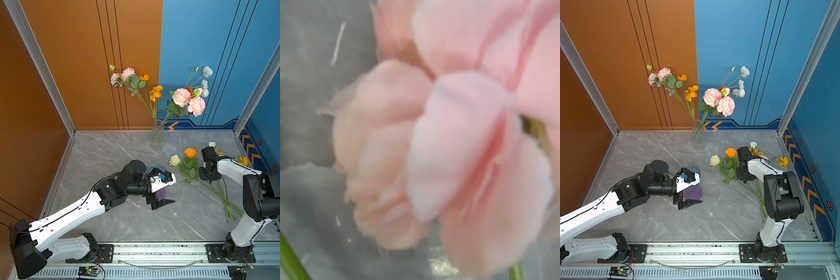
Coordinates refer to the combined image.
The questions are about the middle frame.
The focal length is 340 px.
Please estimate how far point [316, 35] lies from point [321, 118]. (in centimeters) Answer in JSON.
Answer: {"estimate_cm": 2.2}
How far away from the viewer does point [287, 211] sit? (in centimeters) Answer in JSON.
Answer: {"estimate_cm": 9.9}
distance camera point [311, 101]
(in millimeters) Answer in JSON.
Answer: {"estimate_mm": 101}
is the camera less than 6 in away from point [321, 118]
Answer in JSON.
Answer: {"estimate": true}
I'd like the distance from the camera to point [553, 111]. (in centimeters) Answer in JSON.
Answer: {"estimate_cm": 6.6}
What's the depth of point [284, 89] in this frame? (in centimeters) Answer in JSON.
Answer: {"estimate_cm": 9.9}
